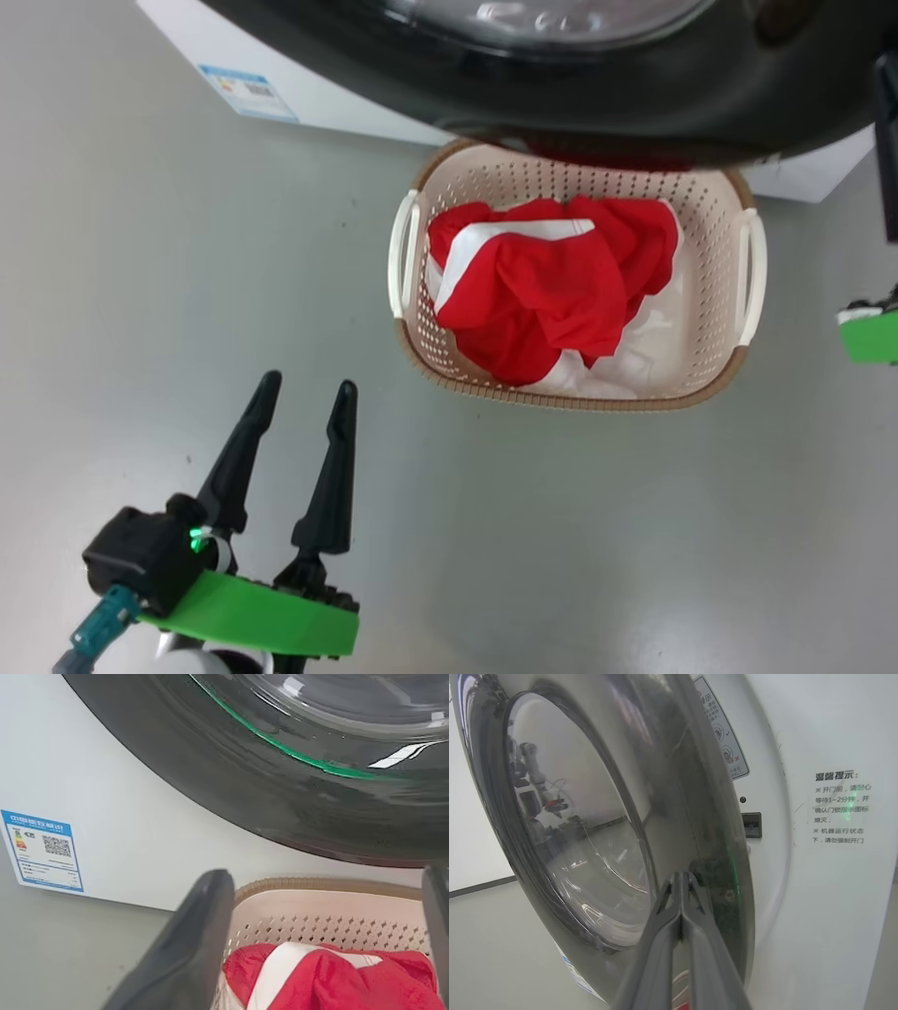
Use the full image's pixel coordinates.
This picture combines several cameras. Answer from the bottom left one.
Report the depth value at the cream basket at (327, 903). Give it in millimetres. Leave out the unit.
486

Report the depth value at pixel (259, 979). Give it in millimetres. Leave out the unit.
409

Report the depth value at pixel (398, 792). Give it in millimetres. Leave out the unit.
384

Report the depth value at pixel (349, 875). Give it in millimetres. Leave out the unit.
484

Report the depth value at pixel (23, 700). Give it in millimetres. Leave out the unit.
422

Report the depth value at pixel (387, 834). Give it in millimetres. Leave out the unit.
395

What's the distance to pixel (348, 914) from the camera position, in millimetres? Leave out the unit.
498

